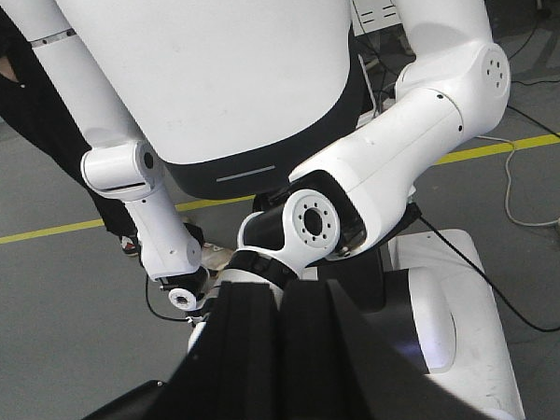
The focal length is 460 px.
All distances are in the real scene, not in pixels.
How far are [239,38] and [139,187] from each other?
33.3 centimetres

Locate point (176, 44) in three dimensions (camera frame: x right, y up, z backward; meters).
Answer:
(-0.099, 0.159, -0.439)

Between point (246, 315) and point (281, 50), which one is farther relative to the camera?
point (281, 50)

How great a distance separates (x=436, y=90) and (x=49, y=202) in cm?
295.2

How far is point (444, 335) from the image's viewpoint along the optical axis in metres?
0.781

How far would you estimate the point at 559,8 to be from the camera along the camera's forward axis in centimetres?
221.7

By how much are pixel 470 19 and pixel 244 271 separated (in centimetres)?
33.3

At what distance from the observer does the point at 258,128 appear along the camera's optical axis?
485 millimetres

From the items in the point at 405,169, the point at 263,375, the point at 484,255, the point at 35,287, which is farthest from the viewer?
the point at 35,287

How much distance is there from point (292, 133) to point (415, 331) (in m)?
0.453

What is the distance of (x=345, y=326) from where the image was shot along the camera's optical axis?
97 millimetres

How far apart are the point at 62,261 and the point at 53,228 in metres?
0.412

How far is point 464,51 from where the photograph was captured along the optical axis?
45.1 cm

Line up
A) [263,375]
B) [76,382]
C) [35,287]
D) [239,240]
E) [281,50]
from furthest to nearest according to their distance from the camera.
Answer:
[35,287]
[76,382]
[281,50]
[239,240]
[263,375]

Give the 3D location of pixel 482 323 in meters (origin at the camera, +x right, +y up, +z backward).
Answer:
(0.364, -0.204, -0.854)

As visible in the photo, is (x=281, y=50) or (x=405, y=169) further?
(x=281, y=50)

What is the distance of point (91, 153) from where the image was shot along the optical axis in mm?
668

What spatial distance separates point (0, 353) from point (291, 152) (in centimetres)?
195.6

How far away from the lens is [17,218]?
2926 mm

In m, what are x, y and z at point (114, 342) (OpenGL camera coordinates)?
(-0.594, -0.473, -1.682)

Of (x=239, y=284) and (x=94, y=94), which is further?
(x=94, y=94)

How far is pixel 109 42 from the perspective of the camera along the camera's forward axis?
1.512 ft

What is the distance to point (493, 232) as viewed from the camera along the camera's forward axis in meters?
1.389
